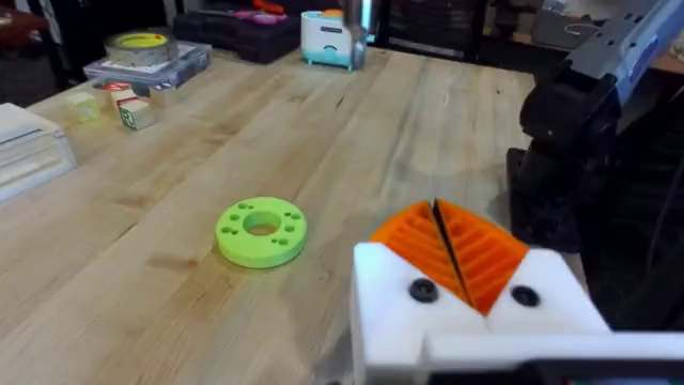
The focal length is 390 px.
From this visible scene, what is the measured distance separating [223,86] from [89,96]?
8.33 inches

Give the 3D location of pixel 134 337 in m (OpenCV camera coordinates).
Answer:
(-0.158, 0.109, 0.300)

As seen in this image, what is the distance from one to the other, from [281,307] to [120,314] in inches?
5.09

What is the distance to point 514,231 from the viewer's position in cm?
42.6

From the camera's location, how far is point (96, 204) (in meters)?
0.42

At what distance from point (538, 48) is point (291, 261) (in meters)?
1.58

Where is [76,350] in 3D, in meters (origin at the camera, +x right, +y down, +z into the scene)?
(-0.195, 0.114, 0.289)

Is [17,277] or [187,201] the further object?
[187,201]

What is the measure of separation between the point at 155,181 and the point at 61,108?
0.858 feet

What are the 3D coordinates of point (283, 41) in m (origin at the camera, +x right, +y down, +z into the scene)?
(-0.116, -0.325, 0.815)

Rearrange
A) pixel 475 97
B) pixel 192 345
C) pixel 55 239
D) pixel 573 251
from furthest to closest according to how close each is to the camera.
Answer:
pixel 475 97
pixel 573 251
pixel 55 239
pixel 192 345

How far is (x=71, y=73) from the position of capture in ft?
7.45

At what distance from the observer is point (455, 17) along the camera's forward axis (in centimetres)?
153.7

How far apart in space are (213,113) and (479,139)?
41.3 centimetres

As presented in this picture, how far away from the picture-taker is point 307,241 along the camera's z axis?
0.40m

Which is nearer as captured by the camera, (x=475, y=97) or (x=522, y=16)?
(x=475, y=97)

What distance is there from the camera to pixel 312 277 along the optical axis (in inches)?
14.20

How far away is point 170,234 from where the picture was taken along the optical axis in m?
0.39

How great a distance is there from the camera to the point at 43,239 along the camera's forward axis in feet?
1.23

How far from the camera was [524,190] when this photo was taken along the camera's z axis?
0.46 meters

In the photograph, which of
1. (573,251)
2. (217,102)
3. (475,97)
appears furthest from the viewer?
(475,97)

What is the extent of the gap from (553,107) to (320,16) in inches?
20.15

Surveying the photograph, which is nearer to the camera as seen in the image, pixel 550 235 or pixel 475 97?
pixel 550 235
